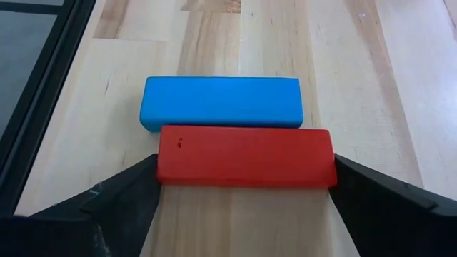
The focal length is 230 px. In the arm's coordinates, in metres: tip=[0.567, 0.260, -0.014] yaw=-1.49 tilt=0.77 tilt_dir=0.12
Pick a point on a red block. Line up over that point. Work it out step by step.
Red block: pixel (245, 157)
Going straight down, the gripper lands at: (249, 166)
Offset right in the image ~ -0.003 m
Offset up in the image ~ -0.002 m
Image right, in the arm's axes = (cos(yaw), sin(yaw)) = (cos(-1.49), sin(-1.49)) = (0.081, -0.997)
Image up, in the arm's axes = (-sin(yaw), cos(yaw)) = (0.997, 0.081)
Move = offset right * image right + offset up * image up = -0.003 * (0.081, -0.997) + (-0.002) * (0.997, 0.081) = (-0.002, 0.003) m
Target = tip + move = (0.567, 0.260) + (-0.002, 0.003) = (0.565, 0.263) m
Distance to move = sqrt((-0.002)**2 + 0.003**2) = 0.004 m
Lined up before the move (within 0.02 m)? 0.004 < 0.02, so yes
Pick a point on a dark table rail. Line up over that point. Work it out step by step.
Dark table rail: pixel (42, 78)
Going straight down, the gripper lands at: (249, 166)
Offset right in the image ~ -0.101 m
Offset up in the image ~ 0.039 m
Image right, in the arm's axes = (cos(yaw), sin(yaw)) = (cos(-1.49), sin(-1.49)) = (0.081, -0.997)
Image up, in the arm's axes = (-sin(yaw), cos(yaw)) = (0.997, 0.081)
Move = offset right * image right + offset up * image up = -0.101 * (0.081, -0.997) + 0.039 * (0.997, 0.081) = (0.031, 0.104) m
Target = tip + move = (0.567, 0.260) + (0.031, 0.104) = (0.598, 0.364) m
Distance to move = sqrt(0.031**2 + 0.104**2) = 0.109 m
Lined up before the move (within 0.02 m)? 0.109 >= 0.02, so no
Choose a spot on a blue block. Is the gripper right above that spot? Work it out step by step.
Blue block: pixel (221, 103)
Going straight down, the gripper lands at: (249, 166)
Offset right in the image ~ -0.012 m
Offset up in the image ~ 0.020 m
Image right, in the arm's axes = (cos(yaw), sin(yaw)) = (cos(-1.49), sin(-1.49)) = (0.081, -0.997)
Image up, in the arm's axes = (-sin(yaw), cos(yaw)) = (0.997, 0.081)
Move = offset right * image right + offset up * image up = -0.012 * (0.081, -0.997) + 0.020 * (0.997, 0.081) = (0.019, 0.014) m
Target = tip + move = (0.567, 0.260) + (0.019, 0.014) = (0.586, 0.274) m
Distance to move = sqrt(0.019**2 + 0.014**2) = 0.024 m
Lined up (within 0.02 m)? 0.024 >= 0.02, so no
